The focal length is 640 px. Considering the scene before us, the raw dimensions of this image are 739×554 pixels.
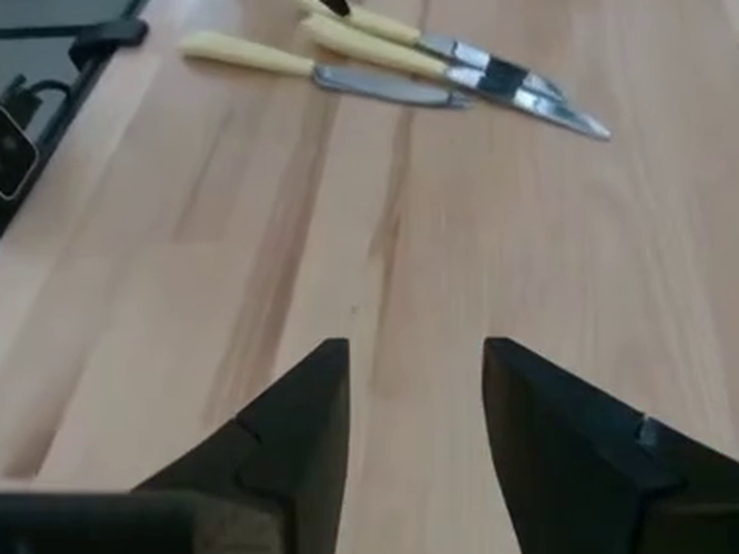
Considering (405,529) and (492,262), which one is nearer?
(405,529)

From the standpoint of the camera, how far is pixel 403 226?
0.32 metres

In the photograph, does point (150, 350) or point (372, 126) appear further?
point (372, 126)

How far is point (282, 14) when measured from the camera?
452 millimetres

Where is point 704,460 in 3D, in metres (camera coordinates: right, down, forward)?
(0.034, 0.019, 0.065)

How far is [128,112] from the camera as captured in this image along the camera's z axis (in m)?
0.41

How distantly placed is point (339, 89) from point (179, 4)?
183 millimetres

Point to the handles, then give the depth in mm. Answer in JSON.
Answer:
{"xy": [356, 40], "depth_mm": 408}

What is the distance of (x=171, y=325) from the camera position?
30.3cm

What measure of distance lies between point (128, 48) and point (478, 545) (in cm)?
40.8

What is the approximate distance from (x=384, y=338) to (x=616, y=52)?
9.21 inches

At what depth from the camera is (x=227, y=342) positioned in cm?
29.3

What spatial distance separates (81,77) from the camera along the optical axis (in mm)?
440

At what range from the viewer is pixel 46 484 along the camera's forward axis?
0.865 ft

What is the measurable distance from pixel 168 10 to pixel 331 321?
12.78 inches

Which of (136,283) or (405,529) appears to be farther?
(136,283)

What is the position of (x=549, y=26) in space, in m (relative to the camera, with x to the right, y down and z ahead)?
(0.114, -0.160, 0.400)

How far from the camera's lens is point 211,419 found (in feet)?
0.89
